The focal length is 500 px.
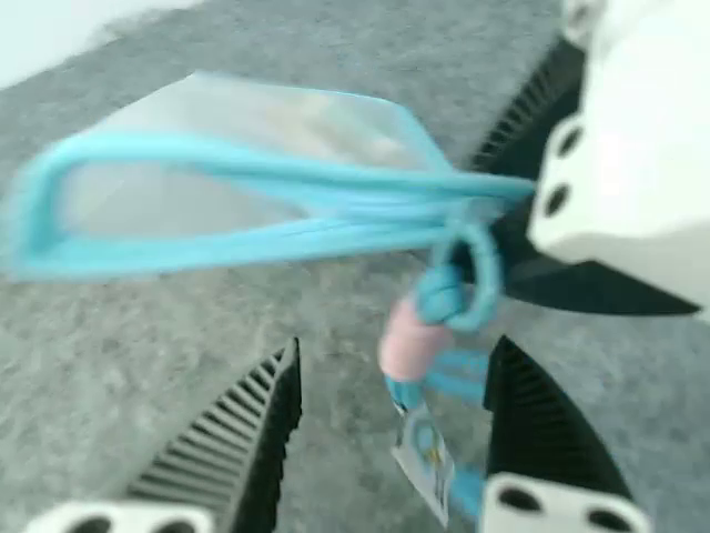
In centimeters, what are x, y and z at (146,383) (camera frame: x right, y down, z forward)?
(-8.8, 5.0, 21.6)

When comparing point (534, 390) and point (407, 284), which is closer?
point (534, 390)

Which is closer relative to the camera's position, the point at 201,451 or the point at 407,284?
the point at 201,451

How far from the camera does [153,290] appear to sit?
240 millimetres

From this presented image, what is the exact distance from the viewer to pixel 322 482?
0.607ft

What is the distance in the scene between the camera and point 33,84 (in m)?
0.353

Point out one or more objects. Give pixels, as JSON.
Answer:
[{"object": "small tag", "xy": [427, 454]}]

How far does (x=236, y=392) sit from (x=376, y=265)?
129 millimetres

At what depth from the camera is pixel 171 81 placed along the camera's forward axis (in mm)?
330

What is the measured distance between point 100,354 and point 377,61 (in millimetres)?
223

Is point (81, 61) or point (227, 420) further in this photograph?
point (81, 61)

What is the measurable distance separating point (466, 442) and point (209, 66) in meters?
0.282

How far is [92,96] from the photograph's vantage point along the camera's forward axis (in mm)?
335

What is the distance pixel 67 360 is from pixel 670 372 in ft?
0.819

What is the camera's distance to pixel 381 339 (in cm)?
20.9

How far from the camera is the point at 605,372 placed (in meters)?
0.188

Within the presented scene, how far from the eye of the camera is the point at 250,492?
81mm

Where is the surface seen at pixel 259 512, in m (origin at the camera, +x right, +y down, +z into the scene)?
(-0.016, 0.042, 0.087)
